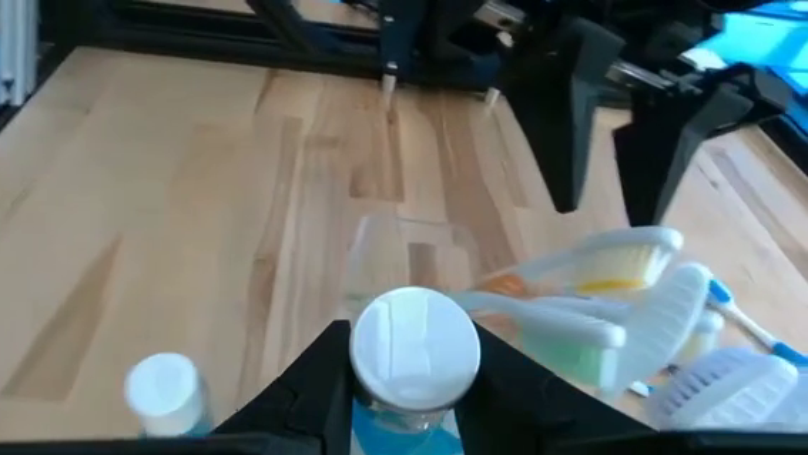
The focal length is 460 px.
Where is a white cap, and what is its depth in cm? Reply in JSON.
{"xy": [413, 348], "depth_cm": 8.0}
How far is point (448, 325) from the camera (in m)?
0.083
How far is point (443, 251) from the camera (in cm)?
32.6
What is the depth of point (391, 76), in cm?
44.5
